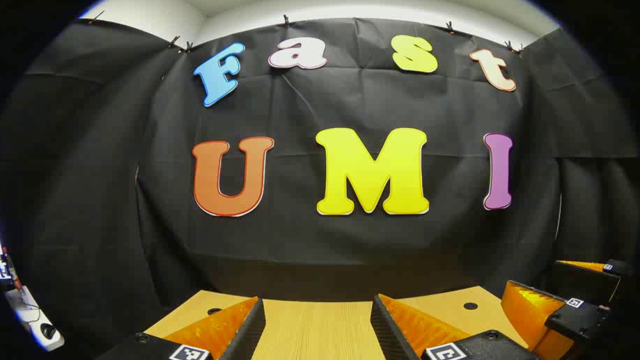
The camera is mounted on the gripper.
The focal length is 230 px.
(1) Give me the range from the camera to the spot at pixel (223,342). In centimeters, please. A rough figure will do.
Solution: 7 cm.
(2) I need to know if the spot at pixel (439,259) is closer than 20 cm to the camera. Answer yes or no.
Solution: No.
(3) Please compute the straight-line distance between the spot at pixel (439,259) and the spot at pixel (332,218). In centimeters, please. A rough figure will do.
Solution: 38 cm.
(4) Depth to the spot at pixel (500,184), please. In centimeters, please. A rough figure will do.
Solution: 57 cm.
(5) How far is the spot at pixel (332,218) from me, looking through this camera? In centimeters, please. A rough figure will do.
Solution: 64 cm.
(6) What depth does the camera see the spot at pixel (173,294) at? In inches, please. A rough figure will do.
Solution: 23 in.
